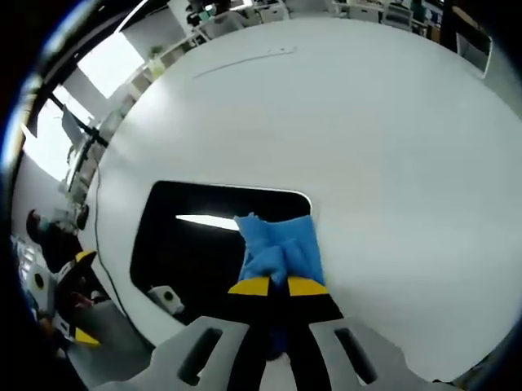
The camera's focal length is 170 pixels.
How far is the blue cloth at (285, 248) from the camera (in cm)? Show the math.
Real span ≈ 5.1 cm
Edges: (245, 250), (318, 248)
Span in the image = sqrt((318 - 245)^2 + (250 - 248)^2) = 73 px
Distance = focal length * real span / span in the image = 170 * 5.1 / 73 = 11.9 cm
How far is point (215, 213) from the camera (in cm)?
16.8
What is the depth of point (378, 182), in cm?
14.0
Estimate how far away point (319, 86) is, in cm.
21.0
